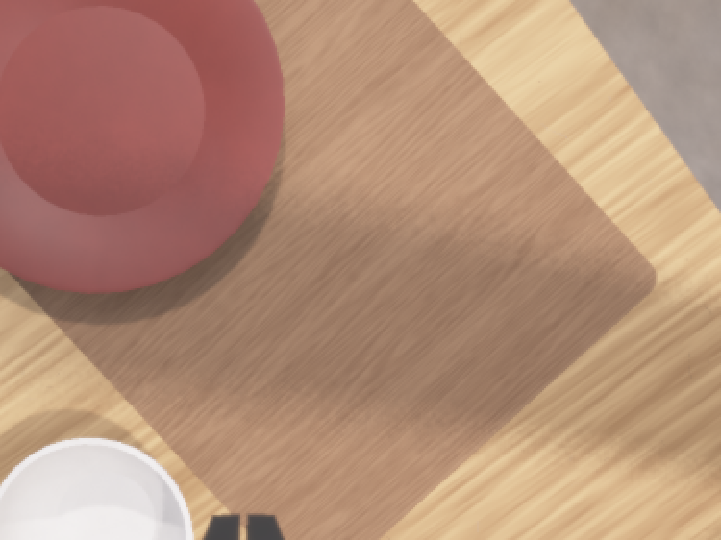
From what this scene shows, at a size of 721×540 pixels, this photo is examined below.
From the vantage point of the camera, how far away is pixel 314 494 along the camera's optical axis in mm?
365

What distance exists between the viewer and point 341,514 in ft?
1.202

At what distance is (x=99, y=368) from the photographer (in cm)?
35.4

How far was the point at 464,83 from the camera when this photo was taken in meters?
0.397

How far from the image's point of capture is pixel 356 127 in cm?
38.7

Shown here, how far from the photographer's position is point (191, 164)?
0.368 metres

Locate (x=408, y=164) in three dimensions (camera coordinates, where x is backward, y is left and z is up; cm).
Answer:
(-38.9, -2.4, 5.6)

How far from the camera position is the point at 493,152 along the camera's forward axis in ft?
1.300

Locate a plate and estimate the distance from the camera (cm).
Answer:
[95,102], 36.3 cm

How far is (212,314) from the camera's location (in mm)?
366
